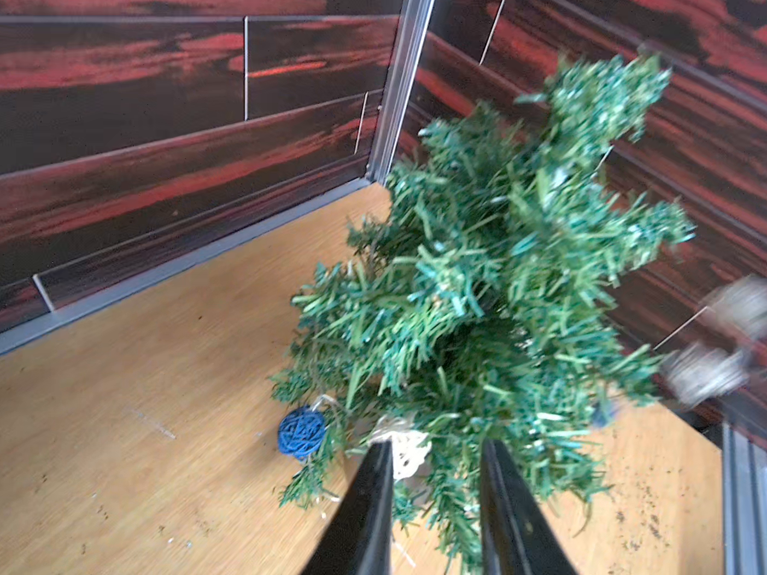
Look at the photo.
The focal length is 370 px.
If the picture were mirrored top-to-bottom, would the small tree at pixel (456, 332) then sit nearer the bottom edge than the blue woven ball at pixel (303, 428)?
yes
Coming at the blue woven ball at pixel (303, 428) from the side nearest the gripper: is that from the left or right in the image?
right
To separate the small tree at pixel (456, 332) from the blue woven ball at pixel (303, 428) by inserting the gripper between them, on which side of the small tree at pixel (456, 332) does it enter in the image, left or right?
left
